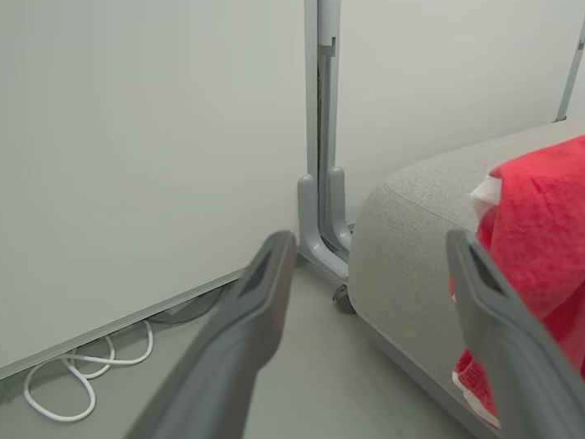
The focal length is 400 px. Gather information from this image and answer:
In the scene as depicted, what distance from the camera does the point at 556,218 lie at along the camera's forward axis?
6.33 inches

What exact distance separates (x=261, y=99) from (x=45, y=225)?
362 mm

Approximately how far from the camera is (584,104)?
1266mm

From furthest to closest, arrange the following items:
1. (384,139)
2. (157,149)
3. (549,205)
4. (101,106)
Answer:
(384,139) → (157,149) → (101,106) → (549,205)

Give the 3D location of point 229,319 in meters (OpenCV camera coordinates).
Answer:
(-0.012, 0.020, 0.084)

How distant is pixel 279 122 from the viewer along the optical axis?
2.442ft

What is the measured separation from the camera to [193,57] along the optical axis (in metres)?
0.62

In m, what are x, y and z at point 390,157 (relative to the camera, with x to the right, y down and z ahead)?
(0.237, -0.152, 0.940)

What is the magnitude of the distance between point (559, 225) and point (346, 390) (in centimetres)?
57.3

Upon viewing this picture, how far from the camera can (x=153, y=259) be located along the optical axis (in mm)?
727

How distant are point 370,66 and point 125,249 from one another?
1.824 feet

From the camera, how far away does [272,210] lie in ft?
2.69

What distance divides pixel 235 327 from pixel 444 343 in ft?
1.52

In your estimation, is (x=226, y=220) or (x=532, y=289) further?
(x=226, y=220)

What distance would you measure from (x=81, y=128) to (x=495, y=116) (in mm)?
1031

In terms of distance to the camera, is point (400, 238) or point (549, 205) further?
point (400, 238)

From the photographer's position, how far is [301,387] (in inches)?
26.49

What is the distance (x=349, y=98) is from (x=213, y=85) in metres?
0.28

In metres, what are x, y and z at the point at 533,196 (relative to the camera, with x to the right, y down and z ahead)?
(0.110, -0.011, 0.165)

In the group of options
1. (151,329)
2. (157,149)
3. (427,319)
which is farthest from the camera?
(151,329)

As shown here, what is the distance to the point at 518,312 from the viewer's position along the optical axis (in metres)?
0.07

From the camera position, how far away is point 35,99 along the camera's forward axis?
0.55m

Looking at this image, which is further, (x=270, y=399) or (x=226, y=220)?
(x=226, y=220)
